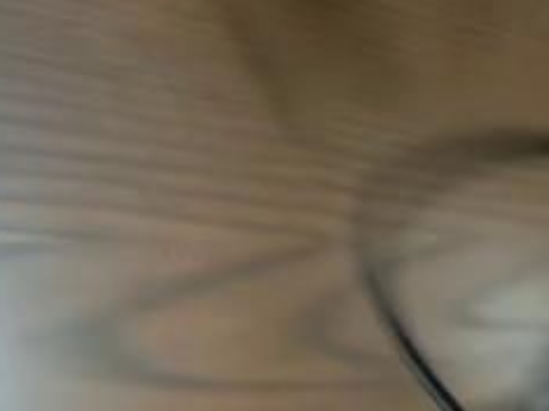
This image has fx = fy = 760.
nearer of the point at <321, 38> and the point at <510, 281>	point at <321, 38>
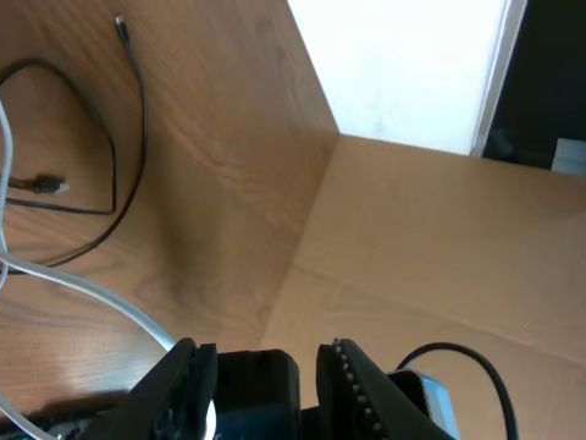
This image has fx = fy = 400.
nearer of the point at <474, 94> and the point at <44, 93>	point at <44, 93>
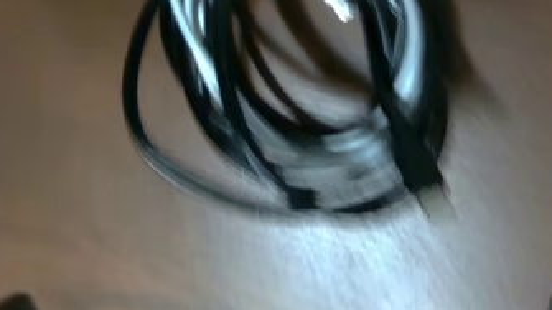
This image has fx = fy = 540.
nearer of the point at <183, 101> and the point at <523, 150>	point at <523, 150>
